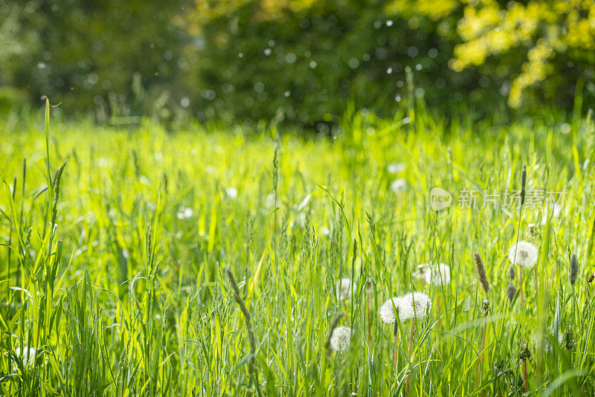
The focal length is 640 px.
**How much distance separates the camera from the grass seed head at [481, 272]?
1. 79.3 cm
2. 36.6 cm**
1. 79.3 cm

**Which one's further back, point [401, 271] or point [409, 311]?
1. point [401, 271]
2. point [409, 311]**
1. point [401, 271]

**Which is at less depth: point [491, 199] or point [302, 322]?
1. point [302, 322]
2. point [491, 199]**
1. point [302, 322]

**Distance, the grass seed head at [481, 272] to point [401, 271]?
1. 24.9 cm
2. 51.1 cm
3. 12.1 cm**
1. 24.9 cm

**Tell me the distance between point [409, 311] and point [491, 199].
1. 37.1 cm
2. 67.1 cm**
1. 37.1 cm

